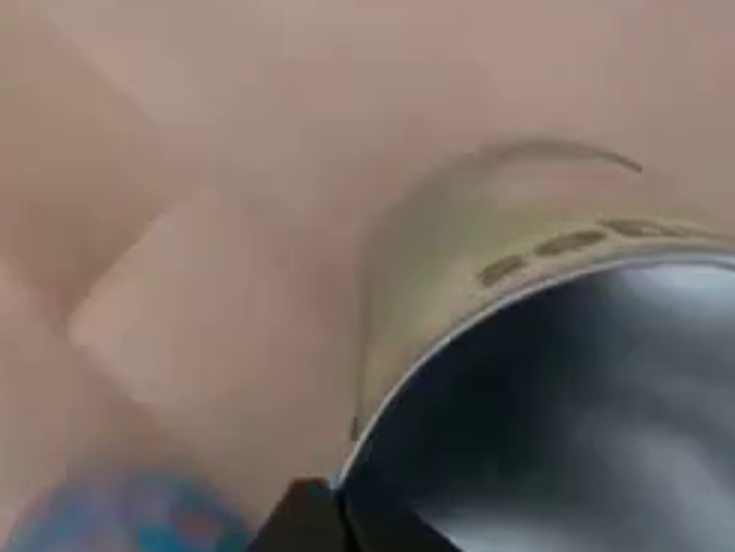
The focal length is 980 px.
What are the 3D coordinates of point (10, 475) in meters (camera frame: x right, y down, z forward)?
(-0.080, 0.044, 0.209)

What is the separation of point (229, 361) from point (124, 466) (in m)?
0.035

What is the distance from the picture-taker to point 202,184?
19.2 centimetres

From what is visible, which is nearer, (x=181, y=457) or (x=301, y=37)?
(x=301, y=37)

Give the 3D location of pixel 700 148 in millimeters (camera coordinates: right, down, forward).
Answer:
(59, -22, 185)

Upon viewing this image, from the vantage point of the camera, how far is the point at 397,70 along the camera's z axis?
7.28 inches

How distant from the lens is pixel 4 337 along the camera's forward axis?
0.201 m

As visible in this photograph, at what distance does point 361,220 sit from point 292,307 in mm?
22

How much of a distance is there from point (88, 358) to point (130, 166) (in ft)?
0.137

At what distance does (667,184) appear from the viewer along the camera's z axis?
0.613ft

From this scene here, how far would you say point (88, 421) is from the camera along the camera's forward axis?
205 mm

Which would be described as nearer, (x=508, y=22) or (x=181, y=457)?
(x=508, y=22)

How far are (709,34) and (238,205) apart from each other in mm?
89

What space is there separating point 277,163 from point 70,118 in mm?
42

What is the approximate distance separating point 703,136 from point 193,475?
0.120 meters

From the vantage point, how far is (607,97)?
0.603 ft

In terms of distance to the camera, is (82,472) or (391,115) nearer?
(391,115)

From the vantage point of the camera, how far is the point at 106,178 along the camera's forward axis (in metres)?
0.193

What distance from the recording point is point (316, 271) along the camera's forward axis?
194 mm

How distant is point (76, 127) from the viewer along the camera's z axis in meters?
0.191

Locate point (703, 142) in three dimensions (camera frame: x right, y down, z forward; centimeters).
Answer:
(5.9, -2.3, 18.5)
